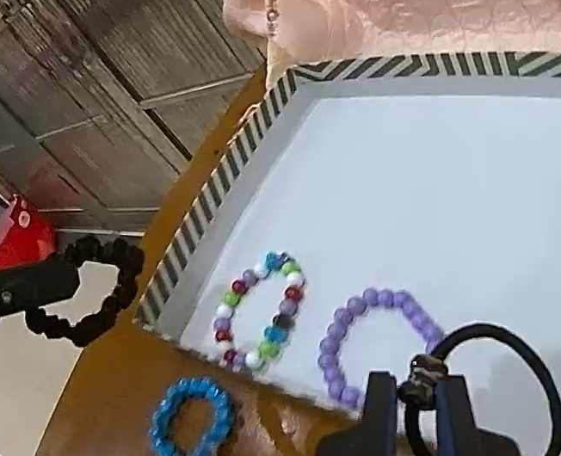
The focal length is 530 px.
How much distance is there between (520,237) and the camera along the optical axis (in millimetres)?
249

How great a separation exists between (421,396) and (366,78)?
295mm

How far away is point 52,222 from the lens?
2.67 meters

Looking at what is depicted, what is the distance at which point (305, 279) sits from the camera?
1.031 ft

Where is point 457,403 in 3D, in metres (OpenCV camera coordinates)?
(0.036, 0.037, 0.102)

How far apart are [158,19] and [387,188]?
2.952ft

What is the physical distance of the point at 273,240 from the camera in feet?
1.15

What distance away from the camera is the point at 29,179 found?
232.7 cm

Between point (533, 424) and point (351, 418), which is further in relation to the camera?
point (351, 418)

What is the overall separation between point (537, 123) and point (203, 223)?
228mm

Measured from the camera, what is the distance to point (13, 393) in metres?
2.00

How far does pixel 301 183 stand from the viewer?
0.37 m

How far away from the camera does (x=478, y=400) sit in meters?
0.21

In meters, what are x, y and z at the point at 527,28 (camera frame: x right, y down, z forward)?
(0.176, -0.152, 0.342)

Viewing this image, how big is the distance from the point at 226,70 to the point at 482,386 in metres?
0.99

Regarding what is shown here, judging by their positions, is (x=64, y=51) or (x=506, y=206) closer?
(x=506, y=206)

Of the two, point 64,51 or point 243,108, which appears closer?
point 243,108
